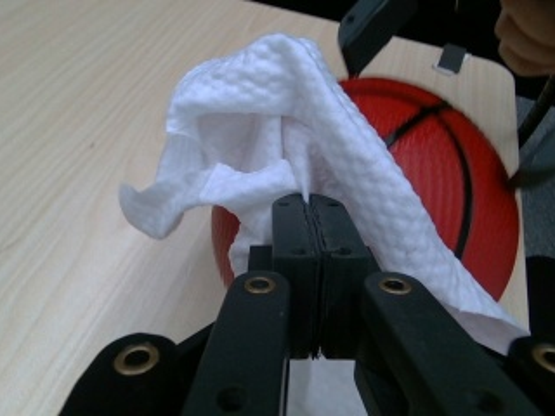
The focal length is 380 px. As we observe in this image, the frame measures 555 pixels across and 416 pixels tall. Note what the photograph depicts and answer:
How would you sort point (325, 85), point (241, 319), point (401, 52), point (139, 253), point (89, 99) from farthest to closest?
point (401, 52), point (89, 99), point (139, 253), point (325, 85), point (241, 319)

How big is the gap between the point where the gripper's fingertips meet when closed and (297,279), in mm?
34

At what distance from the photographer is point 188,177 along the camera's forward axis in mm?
124

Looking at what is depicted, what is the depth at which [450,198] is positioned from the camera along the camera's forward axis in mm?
130

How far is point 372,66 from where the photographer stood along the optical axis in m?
0.351

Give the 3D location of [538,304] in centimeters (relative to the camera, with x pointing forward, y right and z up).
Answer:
(29.9, 20.7, -7.7)

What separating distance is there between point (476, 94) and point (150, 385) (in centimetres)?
36.8

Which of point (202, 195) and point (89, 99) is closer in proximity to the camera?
point (202, 195)

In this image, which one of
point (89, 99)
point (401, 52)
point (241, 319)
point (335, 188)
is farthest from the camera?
point (401, 52)

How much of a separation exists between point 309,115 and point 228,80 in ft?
0.086

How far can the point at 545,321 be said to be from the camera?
0.952 feet

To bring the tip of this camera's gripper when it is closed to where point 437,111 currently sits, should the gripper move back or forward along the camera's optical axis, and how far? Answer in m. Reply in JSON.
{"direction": "forward", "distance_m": 0.045}

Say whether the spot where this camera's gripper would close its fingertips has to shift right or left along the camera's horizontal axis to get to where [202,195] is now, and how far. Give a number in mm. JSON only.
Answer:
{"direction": "left", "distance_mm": 33}

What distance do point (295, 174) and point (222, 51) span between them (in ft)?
0.884

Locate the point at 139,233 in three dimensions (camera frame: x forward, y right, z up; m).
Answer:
(0.230, -0.085, -0.015)

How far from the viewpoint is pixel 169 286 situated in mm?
211

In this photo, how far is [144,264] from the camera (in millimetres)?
218

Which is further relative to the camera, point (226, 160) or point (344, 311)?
point (226, 160)

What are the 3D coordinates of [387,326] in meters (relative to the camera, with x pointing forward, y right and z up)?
(0.062, 0.018, -0.020)

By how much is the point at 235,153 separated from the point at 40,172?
18.8cm

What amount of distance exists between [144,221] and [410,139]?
0.104 m

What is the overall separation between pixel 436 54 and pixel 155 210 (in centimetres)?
34.8

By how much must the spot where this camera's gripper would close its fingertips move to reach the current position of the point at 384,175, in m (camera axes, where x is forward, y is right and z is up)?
(-0.016, 0.019, 0.016)

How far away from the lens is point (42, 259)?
0.705 ft

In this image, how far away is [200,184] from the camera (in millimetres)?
123

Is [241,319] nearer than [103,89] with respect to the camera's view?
Yes

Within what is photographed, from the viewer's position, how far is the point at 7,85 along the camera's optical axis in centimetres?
30.0
